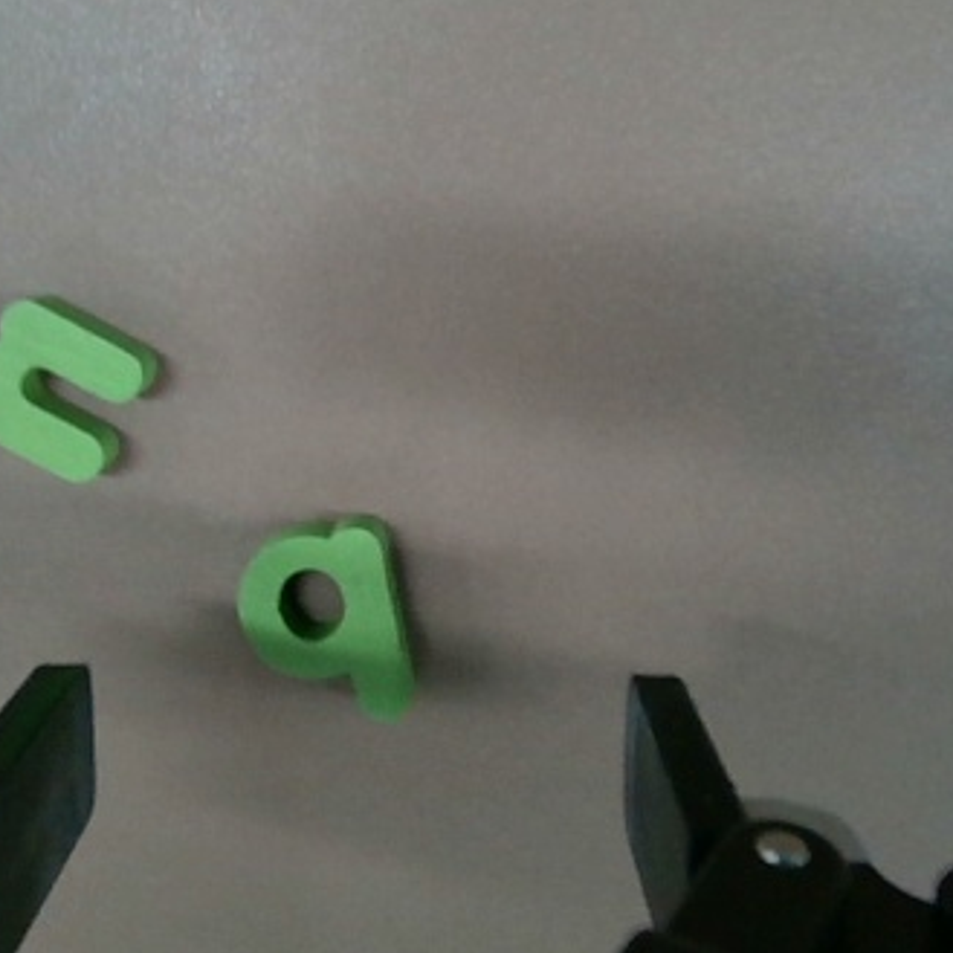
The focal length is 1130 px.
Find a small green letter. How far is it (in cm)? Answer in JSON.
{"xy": [357, 647], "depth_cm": 17.8}
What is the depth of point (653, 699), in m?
0.143
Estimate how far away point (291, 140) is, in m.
0.176
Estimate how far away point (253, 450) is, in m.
0.183
